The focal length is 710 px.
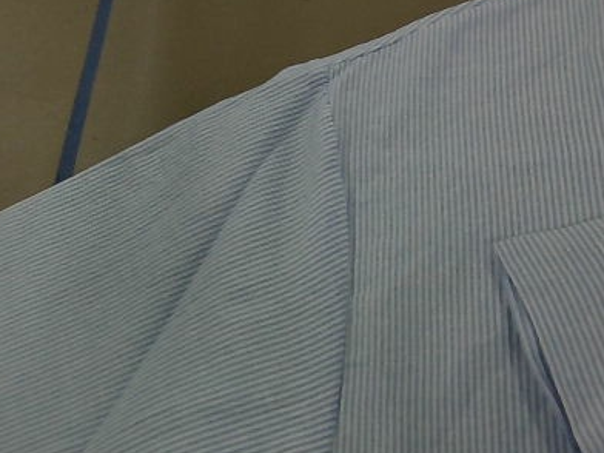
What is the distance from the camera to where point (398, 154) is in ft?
1.083

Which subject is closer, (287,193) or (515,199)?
(515,199)

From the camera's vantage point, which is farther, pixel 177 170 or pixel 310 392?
pixel 177 170

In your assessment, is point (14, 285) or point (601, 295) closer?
point (601, 295)

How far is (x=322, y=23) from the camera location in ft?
1.219

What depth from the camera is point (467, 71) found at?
33.6cm

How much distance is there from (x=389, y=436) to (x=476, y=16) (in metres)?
0.199

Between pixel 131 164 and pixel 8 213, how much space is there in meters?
0.076

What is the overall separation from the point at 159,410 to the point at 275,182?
0.116 m

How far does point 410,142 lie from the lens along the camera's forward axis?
331 millimetres

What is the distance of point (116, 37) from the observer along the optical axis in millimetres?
408

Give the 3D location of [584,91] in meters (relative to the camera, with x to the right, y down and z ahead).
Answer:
(0.123, -0.059, 0.318)

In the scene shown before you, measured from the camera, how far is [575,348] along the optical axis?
0.281m

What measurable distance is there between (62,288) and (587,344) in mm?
238

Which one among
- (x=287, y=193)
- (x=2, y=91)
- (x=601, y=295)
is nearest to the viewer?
(x=601, y=295)

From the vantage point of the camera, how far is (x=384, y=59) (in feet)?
1.150

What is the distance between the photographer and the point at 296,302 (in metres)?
0.316

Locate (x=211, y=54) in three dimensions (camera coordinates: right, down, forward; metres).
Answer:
(-0.049, -0.094, 0.383)

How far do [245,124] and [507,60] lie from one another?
0.128 m

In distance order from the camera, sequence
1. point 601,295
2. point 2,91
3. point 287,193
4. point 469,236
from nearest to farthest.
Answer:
point 601,295
point 469,236
point 287,193
point 2,91

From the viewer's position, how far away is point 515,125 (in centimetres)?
32.0

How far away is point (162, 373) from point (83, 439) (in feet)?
0.150

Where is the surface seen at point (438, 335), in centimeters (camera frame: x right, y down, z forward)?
(5.5, 4.3, 29.6)
